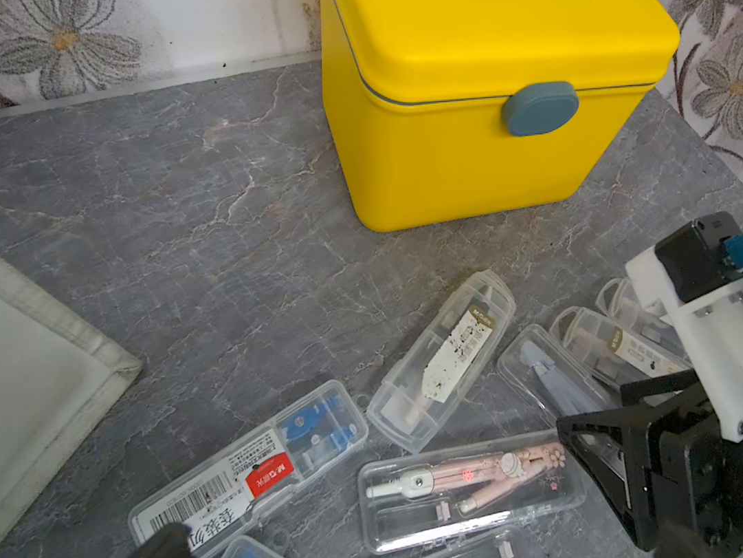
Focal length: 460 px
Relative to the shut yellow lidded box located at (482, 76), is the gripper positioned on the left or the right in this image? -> Left.
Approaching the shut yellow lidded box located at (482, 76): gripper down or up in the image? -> Up.
